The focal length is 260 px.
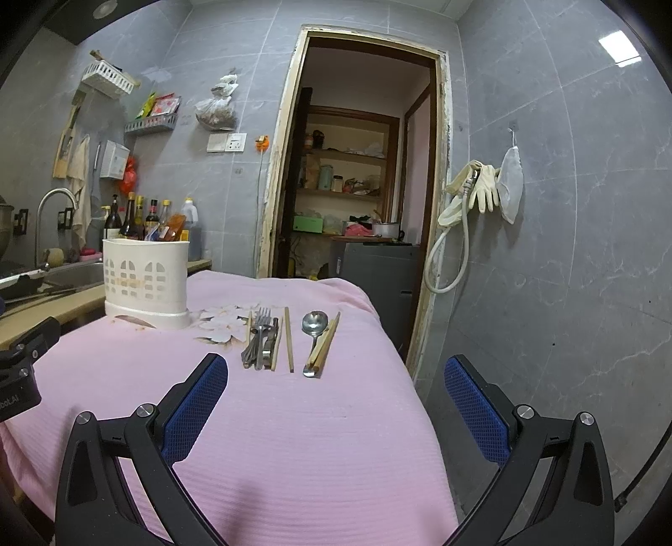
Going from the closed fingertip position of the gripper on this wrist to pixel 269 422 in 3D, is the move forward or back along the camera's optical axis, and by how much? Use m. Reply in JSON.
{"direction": "forward", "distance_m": 0.061}

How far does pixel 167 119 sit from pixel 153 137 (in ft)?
0.505

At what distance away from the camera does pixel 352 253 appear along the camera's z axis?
1382 millimetres

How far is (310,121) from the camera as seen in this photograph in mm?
2107

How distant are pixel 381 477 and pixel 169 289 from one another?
0.353 meters

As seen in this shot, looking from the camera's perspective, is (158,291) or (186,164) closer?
(158,291)

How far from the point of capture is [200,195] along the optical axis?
938 mm

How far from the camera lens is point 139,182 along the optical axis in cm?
89.9

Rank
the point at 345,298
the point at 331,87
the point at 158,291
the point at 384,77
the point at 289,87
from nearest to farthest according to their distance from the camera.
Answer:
the point at 158,291
the point at 345,298
the point at 289,87
the point at 384,77
the point at 331,87

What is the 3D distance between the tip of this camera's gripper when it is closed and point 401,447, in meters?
0.125

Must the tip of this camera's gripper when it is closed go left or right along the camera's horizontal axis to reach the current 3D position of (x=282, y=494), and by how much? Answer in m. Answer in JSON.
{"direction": "left", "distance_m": 0.034}

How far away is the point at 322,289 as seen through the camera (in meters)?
0.629

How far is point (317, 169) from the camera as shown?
2195 mm

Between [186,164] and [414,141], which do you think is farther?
[414,141]

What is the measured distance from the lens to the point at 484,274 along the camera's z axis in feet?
2.802

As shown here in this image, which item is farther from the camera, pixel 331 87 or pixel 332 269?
pixel 331 87

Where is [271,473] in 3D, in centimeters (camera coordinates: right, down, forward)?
(-4.2, 13.3, 13.7)

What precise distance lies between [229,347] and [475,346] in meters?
0.877

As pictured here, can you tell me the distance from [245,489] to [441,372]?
113.3cm

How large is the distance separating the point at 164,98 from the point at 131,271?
1094mm

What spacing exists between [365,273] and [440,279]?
1.494 ft

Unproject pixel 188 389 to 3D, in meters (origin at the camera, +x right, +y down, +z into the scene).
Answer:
(-0.053, 0.040, 0.077)

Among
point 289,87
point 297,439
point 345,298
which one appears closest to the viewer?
point 297,439

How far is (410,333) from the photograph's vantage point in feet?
3.949

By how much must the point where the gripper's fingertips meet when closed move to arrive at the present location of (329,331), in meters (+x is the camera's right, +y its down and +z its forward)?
(-0.006, 0.041, 0.258)

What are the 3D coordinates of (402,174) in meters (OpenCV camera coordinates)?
(0.592, -0.912, 2.041)

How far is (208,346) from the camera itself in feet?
0.980
